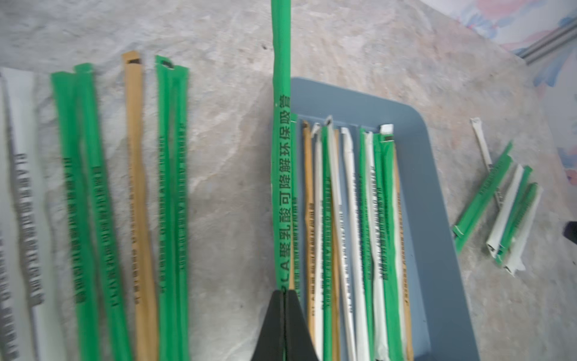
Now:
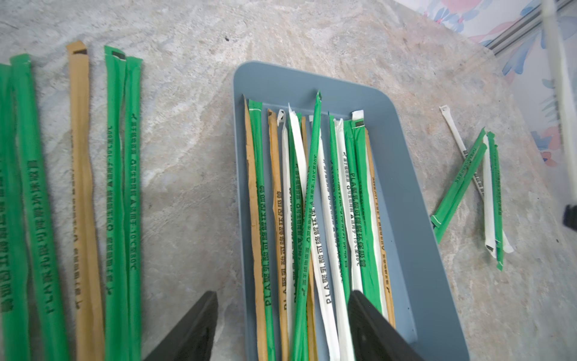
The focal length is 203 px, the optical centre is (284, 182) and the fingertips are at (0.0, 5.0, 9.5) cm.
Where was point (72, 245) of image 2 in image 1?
[130, 246]
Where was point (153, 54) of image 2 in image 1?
[197, 63]
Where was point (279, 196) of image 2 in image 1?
[311, 207]
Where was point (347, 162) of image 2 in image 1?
[375, 177]
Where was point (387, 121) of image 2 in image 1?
[415, 136]
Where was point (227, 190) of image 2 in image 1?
[262, 199]
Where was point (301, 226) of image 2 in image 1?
[331, 238]
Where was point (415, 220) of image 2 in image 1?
[437, 236]
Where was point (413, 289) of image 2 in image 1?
[430, 303]
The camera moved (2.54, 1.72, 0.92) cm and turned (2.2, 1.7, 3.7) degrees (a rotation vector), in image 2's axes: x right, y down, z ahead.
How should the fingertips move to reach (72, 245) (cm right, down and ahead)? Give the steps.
Match in image 1: (130, 246)
Lens distortion: small
With the camera's turn undone = (130, 246) rotated by (-2.2, -1.7, -3.7) degrees = (123, 267)
Disparity in x = 123 - 72 = 51 px
Pixels from centre = 123 - 284 = -161 px
Depth = (focal length · move right - pixels from centre · move ahead) / disparity = (203 · 2.54 - (-161) · 0.92) / 51 = (515.62 - (-148.12)) / 51 = 663.74 / 51 = 13.0 cm
Right of the camera ≈ -13.7 cm
Down from the camera ≈ 3.8 cm
Offset = (right, down, depth) - fingertips = (-13.7, 3.8, 13.0) - (0.0, 5.0, 9.5) = (-13.7, -1.2, 3.5) cm
Between the fingers? no
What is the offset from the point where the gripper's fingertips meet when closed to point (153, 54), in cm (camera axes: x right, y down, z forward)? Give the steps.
Match in image 1: (197, 63)
Lens distortion: small
With the camera's turn undone = (197, 63) rotated by (-2.2, -1.7, -3.7) degrees = (184, 78)
Disparity in x = 184 - 153 = 31 px
Pixels from centre = 184 - 284 = -100 px
Depth = (focal length · move right - pixels from centre · move ahead) / disparity = (203 · 2.54 - (-100) · 0.92) / 31 = (515.62 - (-92)) / 31 = 607.62 / 31 = 19.6 cm
Right of the camera ≈ -12.8 cm
Down from the camera ≈ -11.7 cm
Offset = (right, down, depth) - fingertips = (-12.8, -11.7, 19.6) - (0.0, 5.0, 9.5) = (-12.8, -16.7, 10.1) cm
Between the fingers? no
